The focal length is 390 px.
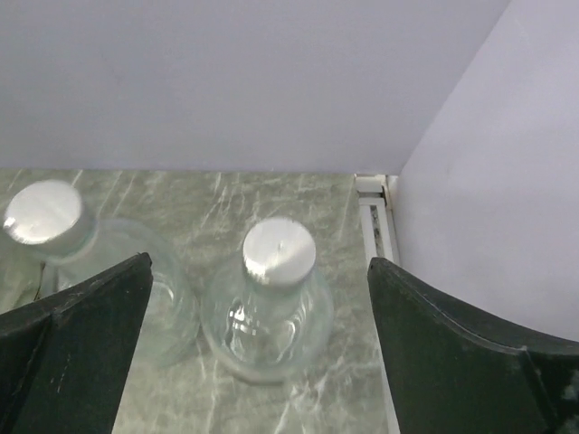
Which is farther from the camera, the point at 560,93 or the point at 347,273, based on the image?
the point at 347,273

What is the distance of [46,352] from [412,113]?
0.39 meters

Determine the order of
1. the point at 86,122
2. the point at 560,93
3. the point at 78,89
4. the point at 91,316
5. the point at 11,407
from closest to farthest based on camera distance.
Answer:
the point at 11,407
the point at 91,316
the point at 560,93
the point at 78,89
the point at 86,122

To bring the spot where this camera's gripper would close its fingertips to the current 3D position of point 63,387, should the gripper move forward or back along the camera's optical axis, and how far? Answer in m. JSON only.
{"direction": "back", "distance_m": 0.062}

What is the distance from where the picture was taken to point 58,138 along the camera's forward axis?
407 mm

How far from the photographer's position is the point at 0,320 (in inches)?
3.17

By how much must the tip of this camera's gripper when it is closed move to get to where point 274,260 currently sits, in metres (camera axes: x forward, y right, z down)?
(0.021, 0.006, 0.001)

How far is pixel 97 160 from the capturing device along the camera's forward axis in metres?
0.44

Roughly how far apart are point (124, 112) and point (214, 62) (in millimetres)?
113

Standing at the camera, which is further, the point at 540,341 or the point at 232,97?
the point at 232,97

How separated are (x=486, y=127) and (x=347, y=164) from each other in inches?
7.03

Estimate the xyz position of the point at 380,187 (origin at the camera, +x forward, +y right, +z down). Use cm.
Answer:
(50.0, 11.4, -3.7)

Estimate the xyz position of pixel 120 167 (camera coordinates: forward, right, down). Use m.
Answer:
(0.454, -0.199, -0.058)

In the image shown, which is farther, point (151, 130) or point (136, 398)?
point (151, 130)

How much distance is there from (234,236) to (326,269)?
10.6 cm

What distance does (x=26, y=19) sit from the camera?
0.29m

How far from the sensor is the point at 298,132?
0.42 metres

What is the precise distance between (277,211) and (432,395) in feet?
1.21

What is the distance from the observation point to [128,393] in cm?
35.3

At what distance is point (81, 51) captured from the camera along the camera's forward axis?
317 millimetres

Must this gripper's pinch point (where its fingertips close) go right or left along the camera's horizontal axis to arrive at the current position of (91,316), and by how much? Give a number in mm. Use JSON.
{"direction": "left", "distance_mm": 39}

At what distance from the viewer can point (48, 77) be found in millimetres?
338

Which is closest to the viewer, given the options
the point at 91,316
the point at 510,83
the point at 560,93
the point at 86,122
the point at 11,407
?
the point at 11,407

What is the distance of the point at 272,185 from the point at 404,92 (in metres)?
0.18

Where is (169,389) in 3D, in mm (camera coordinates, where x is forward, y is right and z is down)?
(358, -111, 160)

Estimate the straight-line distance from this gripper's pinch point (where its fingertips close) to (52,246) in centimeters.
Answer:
9.7

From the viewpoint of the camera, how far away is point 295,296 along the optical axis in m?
0.18
